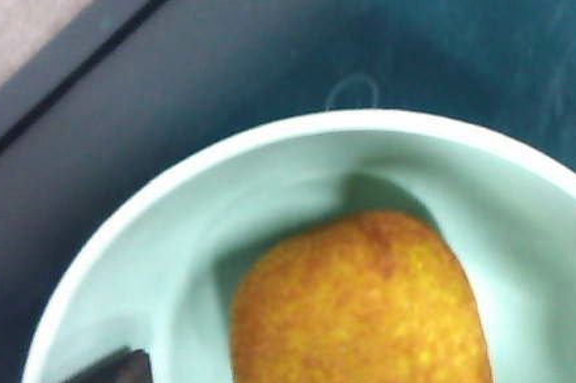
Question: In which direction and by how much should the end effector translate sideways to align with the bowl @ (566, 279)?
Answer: I'd say 40 mm right.

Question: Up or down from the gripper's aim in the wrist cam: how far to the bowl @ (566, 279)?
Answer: Moving 14 mm up aligns it.

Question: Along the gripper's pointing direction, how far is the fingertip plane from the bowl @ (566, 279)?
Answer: I'd say 10 mm.

